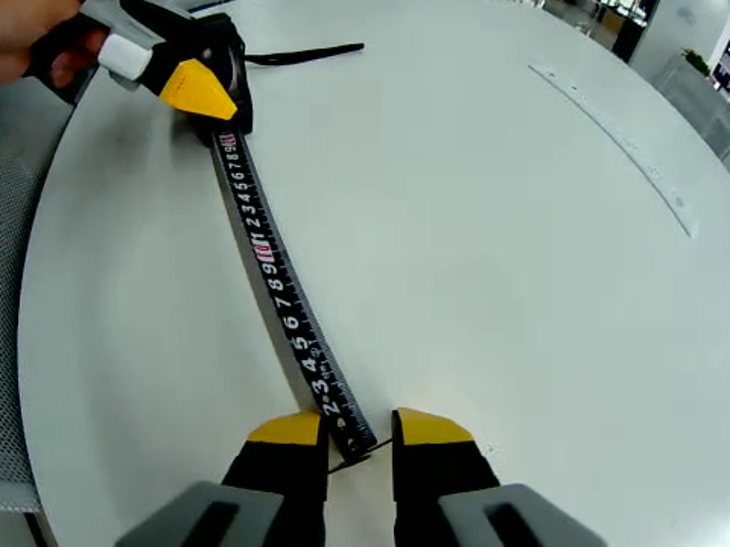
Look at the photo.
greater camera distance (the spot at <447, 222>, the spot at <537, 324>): The spot at <447, 222>
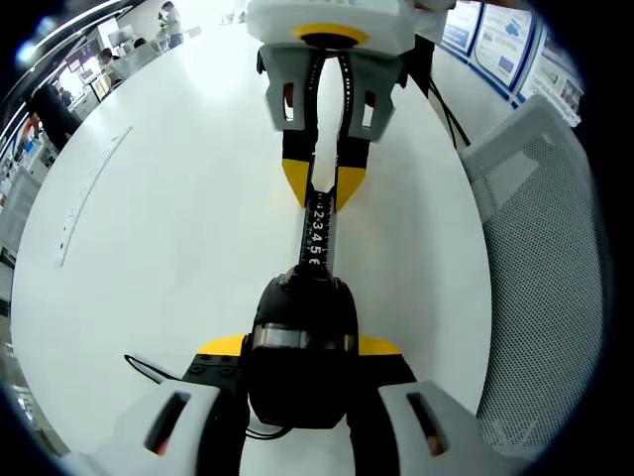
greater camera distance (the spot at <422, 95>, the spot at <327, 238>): The spot at <422, 95>
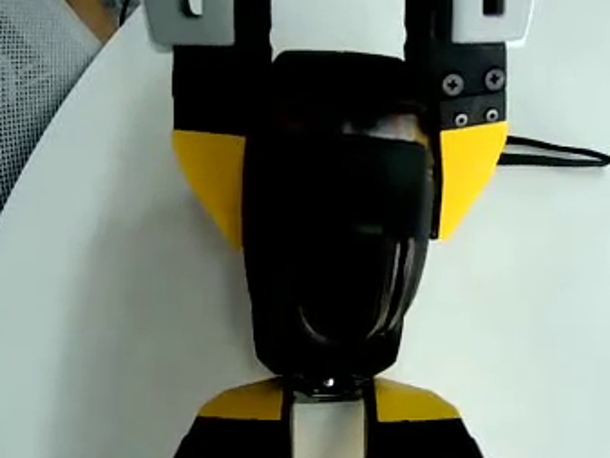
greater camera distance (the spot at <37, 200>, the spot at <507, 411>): The spot at <37, 200>
